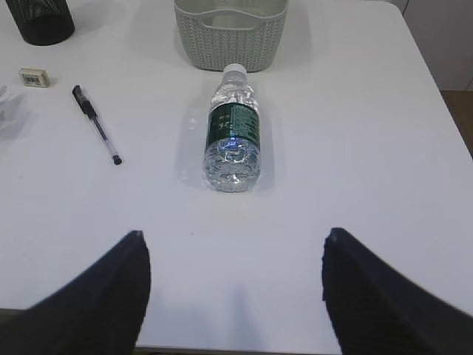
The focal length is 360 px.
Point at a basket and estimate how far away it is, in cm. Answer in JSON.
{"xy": [230, 36], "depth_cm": 47.1}
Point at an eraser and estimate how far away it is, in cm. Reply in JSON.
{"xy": [35, 77], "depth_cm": 48.8}
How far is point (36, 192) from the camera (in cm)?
39.5
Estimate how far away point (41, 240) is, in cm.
36.0
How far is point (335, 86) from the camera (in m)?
0.517
